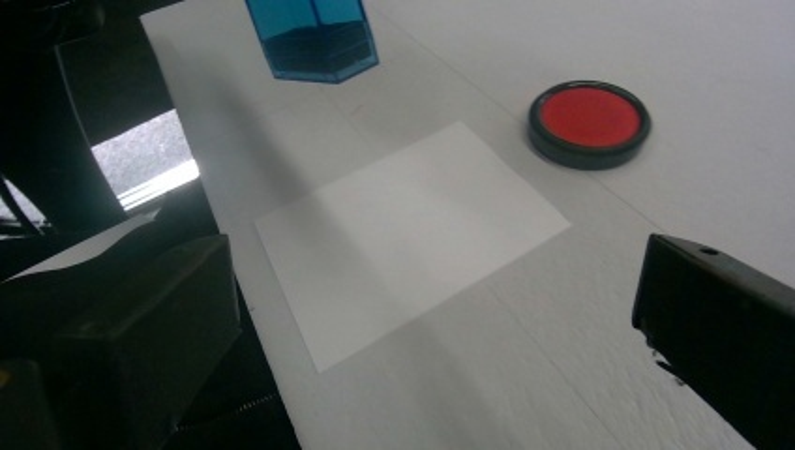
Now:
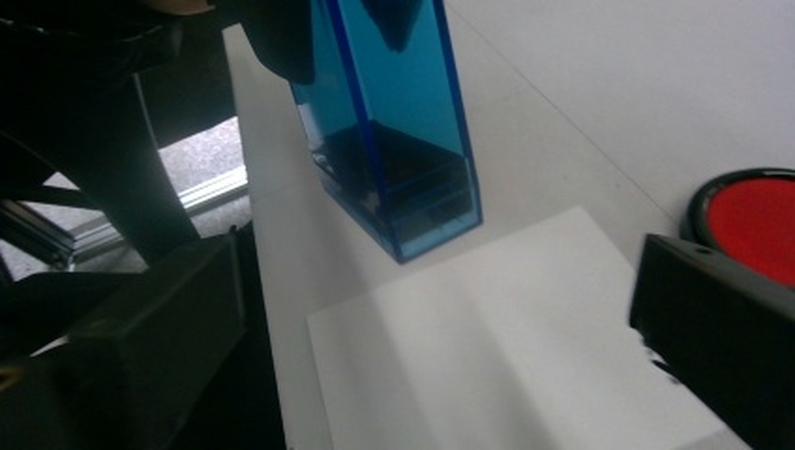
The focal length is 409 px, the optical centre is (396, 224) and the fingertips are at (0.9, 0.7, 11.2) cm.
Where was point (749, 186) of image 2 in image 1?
[565, 94]
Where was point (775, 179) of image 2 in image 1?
[580, 87]
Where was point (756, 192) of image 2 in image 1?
[570, 97]
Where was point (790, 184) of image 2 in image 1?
[590, 90]
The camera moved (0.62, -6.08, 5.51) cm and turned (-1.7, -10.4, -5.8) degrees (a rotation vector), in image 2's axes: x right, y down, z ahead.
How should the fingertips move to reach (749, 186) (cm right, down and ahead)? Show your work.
In image 1: (565, 94)
Lens distortion: small
With the camera's turn undone = (565, 94) rotated by (1.7, 10.4, 5.8) degrees = (677, 90)
Parallax in y = 90 − 186 = -96 px
Pixels from centre = 90 − 224 = -134 px
Depth = (focal length × move down − pixels from centre × move ahead) ÷ parallax = (409 × (-6.08) − (-134) × 5.51) ÷ (-96) = (-2486.72 − (-738.34)) ÷ (-96) = -1748.38 ÷ (-96) = 18.2 cm
Right of the camera ≈ 15.9 cm
Down from the camera ≈ -1.7 cm
From the fingertips = (right, down, depth) − fingertips = (15.9, -1.7, 18.2) − (0.9, 0.7, 11.2) = (15.0, -2.4, 7.0) cm
Between the fingers? no
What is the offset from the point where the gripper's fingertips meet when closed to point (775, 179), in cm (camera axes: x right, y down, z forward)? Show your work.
In image 1: (580, 87)
Lens distortion: small
With the camera's turn undone = (580, 87) rotated by (1.7, 10.4, 5.8) degrees = (697, 83)
Parallax in y = 83 − 179 = -96 px
Pixels from centre = 83 − 224 = -141 px
Depth = (focal length × move down − pixels from centre × move ahead) ÷ parallax = (409 × (-6.08) − (-141) × 5.51) ÷ (-96) = (-2486.72 − (-776.91)) ÷ (-96) = -1709.81 ÷ (-96) = 17.8 cm
Right of the camera = (x − centre x) × depth ÷ focal length = (775 − 396) × 17.8 ÷ 409 = 16.5 cm
Down from the camera = (y − centre y) × depth ÷ focal length = (179 − 224) × 17.8 ÷ 409 = -2.0 cm
From the fingertips = (right, down, depth) − fingertips = (16.5, -2.0, 17.8) − (0.9, 0.7, 11.2) = (15.6, -2.7, 6.6) cm
Between the fingers? no
